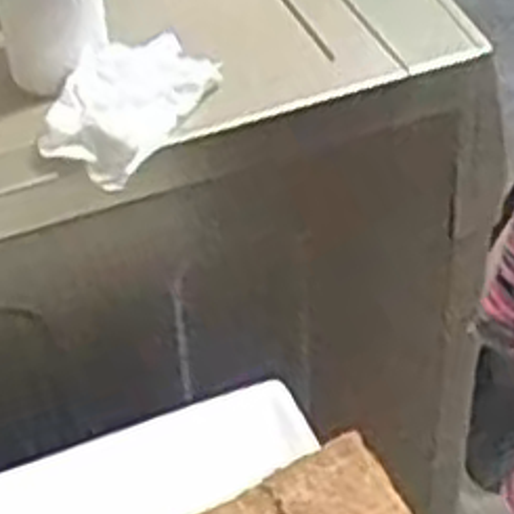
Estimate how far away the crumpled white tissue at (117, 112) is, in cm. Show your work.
Opposite edges: (171, 32), (55, 159)
Real size ≈ 8.6 cm
Size in pixels = √((171 - 55)² + (159 - 32)²) = 172 px
Focal length ≈ 1270 px
Depth = focal length × real size / size in pixels = 1270 × 8.6 / 172 = 63.5 cm
